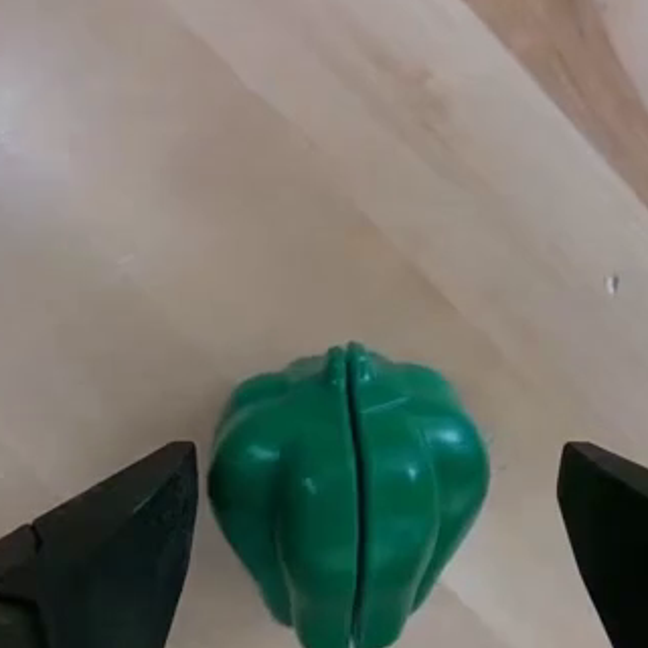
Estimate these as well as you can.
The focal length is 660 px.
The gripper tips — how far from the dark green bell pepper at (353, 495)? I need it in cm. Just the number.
1.0
